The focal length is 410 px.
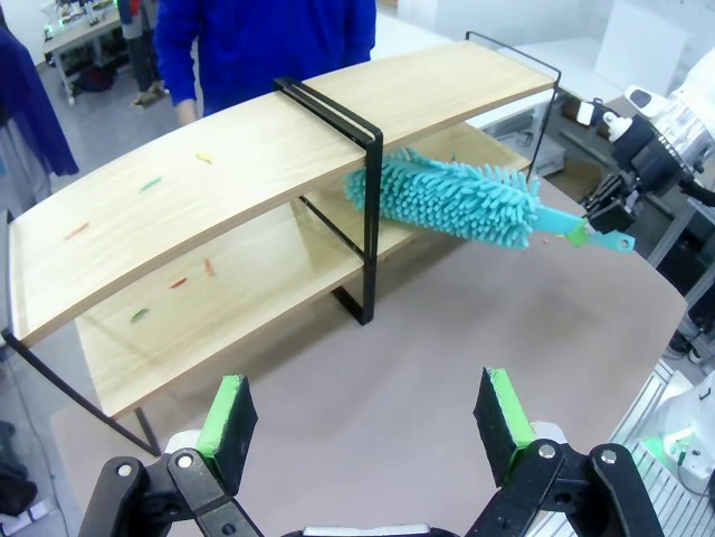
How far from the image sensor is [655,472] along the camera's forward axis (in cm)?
61.7

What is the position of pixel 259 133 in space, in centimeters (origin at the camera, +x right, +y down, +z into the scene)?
(-11.2, -16.2, 44.0)

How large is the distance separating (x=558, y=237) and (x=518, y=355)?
31.9 cm

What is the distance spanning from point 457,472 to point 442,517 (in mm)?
71

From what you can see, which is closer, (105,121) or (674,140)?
(674,140)

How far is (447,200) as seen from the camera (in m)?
0.512

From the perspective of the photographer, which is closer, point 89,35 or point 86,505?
point 86,505

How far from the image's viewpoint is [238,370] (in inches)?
24.65

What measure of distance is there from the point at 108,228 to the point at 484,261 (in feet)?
2.128

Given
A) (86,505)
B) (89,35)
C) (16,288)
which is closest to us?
(16,288)

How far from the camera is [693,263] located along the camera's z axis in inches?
66.95

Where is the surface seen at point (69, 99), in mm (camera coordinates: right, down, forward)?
(-2654, -1619, 2823)

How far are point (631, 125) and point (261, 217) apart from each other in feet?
1.754

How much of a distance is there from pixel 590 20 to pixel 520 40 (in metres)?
0.844

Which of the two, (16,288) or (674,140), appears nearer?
(16,288)

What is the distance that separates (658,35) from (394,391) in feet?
6.555

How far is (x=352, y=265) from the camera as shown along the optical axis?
0.557 meters

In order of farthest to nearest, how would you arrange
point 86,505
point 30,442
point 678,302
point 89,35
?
point 89,35 > point 30,442 > point 678,302 > point 86,505

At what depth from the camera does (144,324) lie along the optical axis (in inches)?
19.41

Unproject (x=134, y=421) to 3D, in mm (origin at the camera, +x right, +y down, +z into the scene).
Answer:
(-361, 238, 561)

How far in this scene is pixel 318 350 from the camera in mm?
652

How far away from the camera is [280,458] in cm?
54.3

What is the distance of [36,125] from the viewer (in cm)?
163.1
